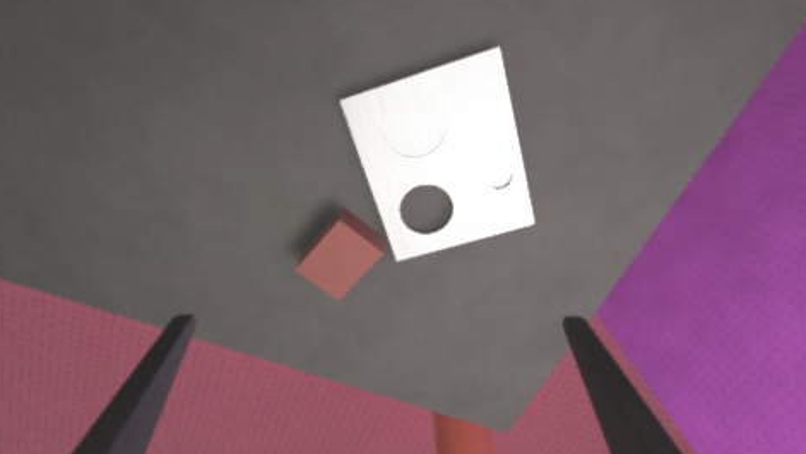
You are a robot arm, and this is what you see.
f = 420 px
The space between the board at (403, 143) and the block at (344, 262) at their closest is 0.5 cm.
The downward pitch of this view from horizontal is 65 degrees.
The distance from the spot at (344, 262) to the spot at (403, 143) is 10.6 cm.
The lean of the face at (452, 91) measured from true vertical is 90 degrees.
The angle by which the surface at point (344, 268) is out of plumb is 90 degrees.
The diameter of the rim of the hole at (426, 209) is 4.5 cm.
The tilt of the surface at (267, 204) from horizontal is 0 degrees.
